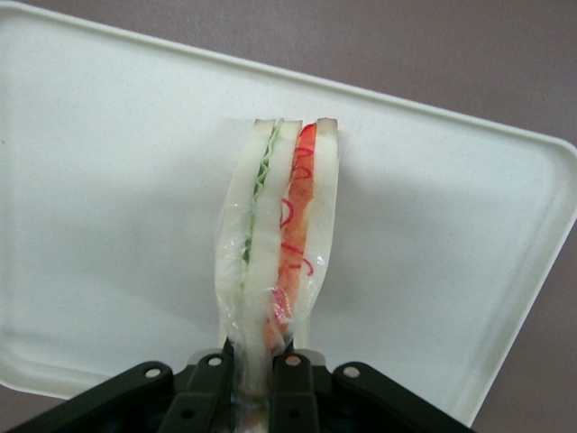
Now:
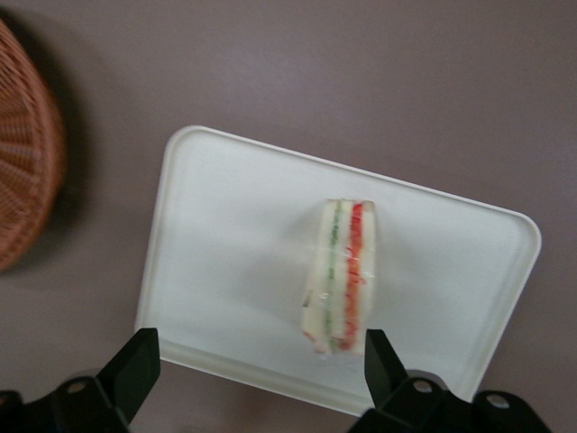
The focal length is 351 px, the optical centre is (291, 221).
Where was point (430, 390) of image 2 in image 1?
on the gripper
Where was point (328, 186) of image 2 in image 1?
[251, 107]
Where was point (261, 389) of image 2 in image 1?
hidden
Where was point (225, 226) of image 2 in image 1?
[91, 183]
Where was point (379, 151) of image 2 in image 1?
[331, 41]
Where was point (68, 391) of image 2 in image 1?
on the gripper
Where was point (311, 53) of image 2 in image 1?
out of view
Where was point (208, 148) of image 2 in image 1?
[37, 45]
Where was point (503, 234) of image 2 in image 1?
[529, 177]
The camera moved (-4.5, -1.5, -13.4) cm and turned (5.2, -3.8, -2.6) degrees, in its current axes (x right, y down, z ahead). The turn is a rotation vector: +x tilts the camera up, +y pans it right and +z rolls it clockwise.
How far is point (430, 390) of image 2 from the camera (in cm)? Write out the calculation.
Same point in image 1: it moves with the camera, so can't triangulate
Depth by eye ≈ 10.1 cm
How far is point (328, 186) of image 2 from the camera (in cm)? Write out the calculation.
Same point in image 1: (251, 107)
Lens distortion: small
Without the rotation = (251, 107) rotated by (-5.2, 3.8, 2.6) degrees = (279, 141)
Parallax in x = 279 − 328 = -49 px
Pixels from centre = 279 − 291 = -12 px
Depth = (focal length × move right − pixels from centre × move ahead) ÷ parallax = (351 × (-4.5) − (-12) × (-13.4)) ÷ (-49) = (-1579.5 − 160.8) ÷ (-49) = -1740.3 ÷ (-49) = 35.5 cm
